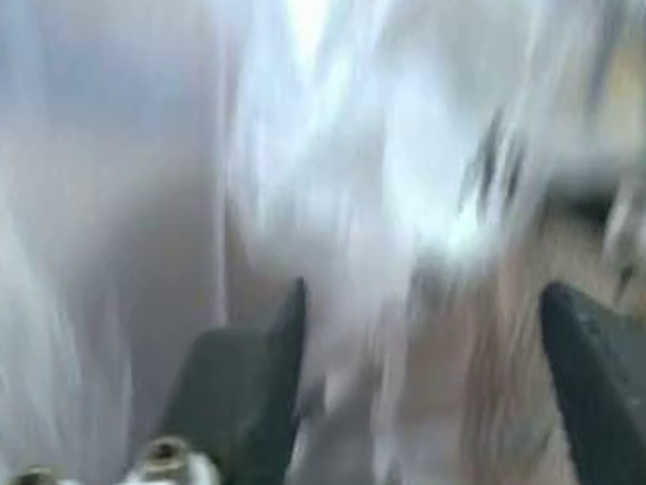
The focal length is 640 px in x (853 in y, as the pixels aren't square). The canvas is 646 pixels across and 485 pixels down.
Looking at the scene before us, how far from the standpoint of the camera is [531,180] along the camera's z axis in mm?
181

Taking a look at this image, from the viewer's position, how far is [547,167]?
0.597 feet

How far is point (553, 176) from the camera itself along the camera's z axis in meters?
0.18

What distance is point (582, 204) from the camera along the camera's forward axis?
0.590ft

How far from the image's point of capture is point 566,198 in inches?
7.13
